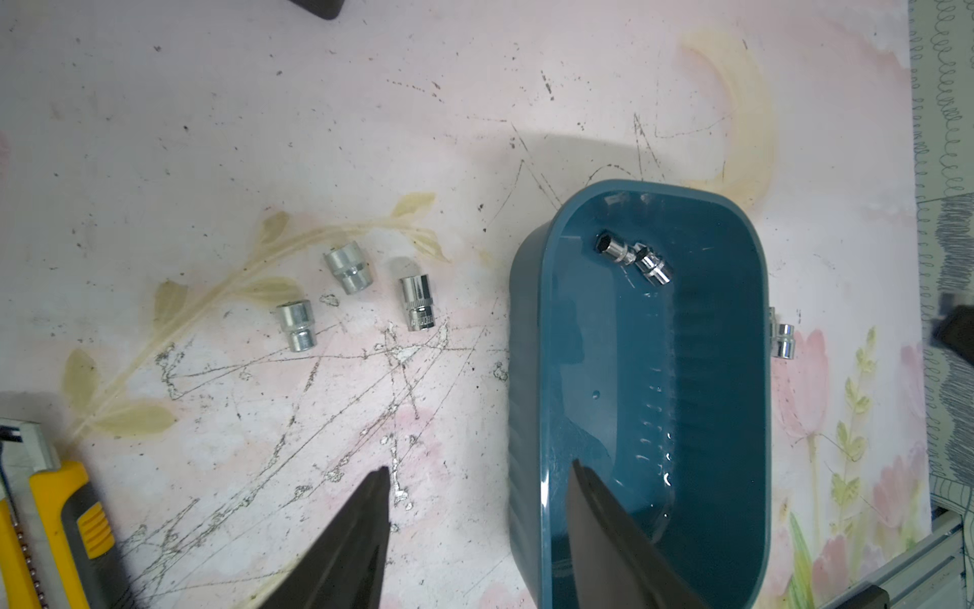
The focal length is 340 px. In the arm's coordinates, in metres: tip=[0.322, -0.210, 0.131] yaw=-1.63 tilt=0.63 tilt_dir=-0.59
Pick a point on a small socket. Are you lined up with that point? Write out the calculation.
Small socket: at (296, 313)
Where the gripper would land, going straight down: (412, 400)
Gap right in the image ≈ -0.061 m
Gap up in the image ≈ 0.047 m
Image right, in the arm's axes = (cos(yaw), sin(yaw)) = (cos(-1.63), sin(-1.63)) = (-0.059, -0.998)
Image up, in the arm's axes = (-sin(yaw), cos(yaw)) = (0.998, -0.059)
Move = gap right × image right + gap up × image up = -0.061 × (-0.059, -0.998) + 0.047 × (0.998, -0.059) = (0.051, 0.058) m
Target = tip + move = (0.322, -0.210) + (0.051, 0.058) = (0.373, -0.152) m
Length of the move = √(0.051² + 0.058²) = 0.077 m
Lined up (within 0.02 m)? 0.077 ≥ 0.02, so no
